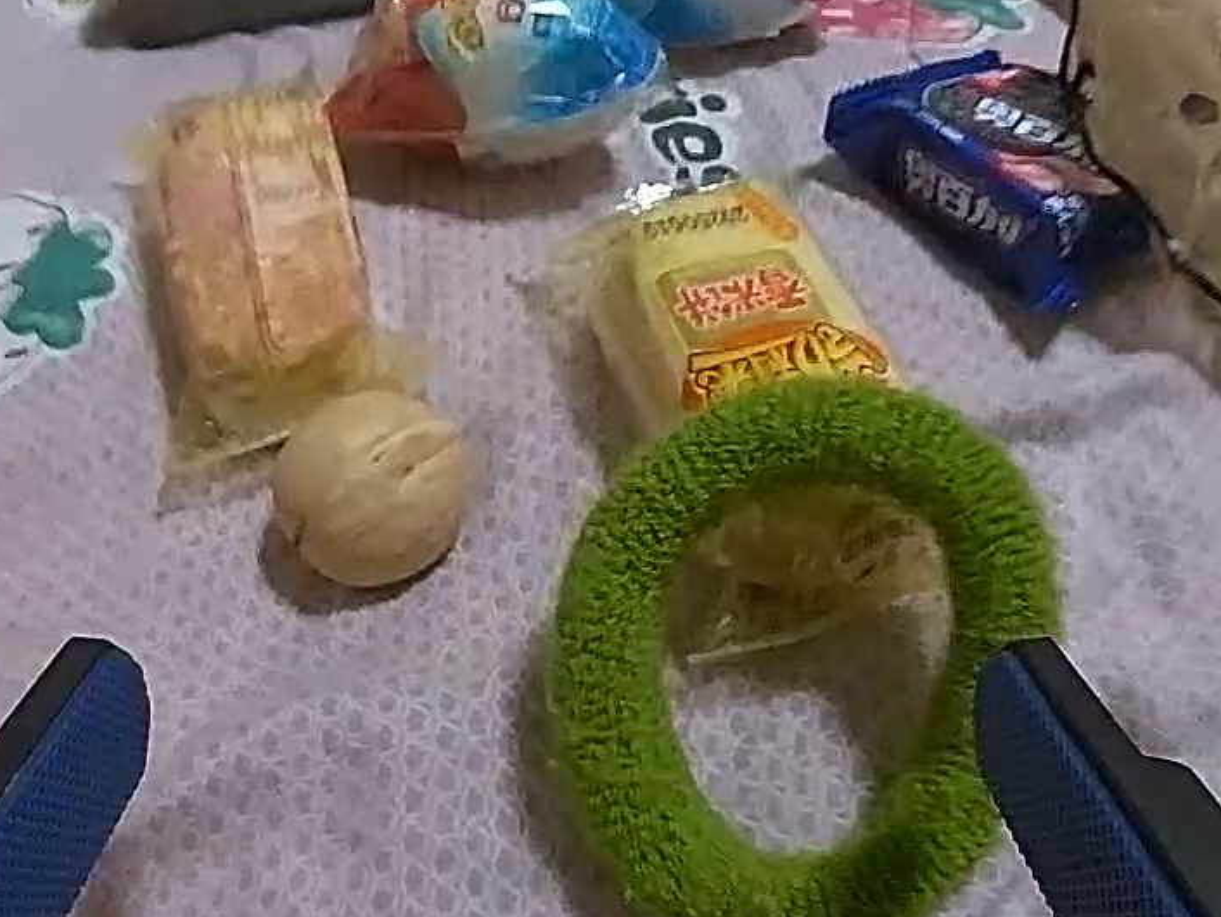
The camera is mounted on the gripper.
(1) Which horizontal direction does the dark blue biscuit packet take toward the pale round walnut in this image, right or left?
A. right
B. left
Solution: B
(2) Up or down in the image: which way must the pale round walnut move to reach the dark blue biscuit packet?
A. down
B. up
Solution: B
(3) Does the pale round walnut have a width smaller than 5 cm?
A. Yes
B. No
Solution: A
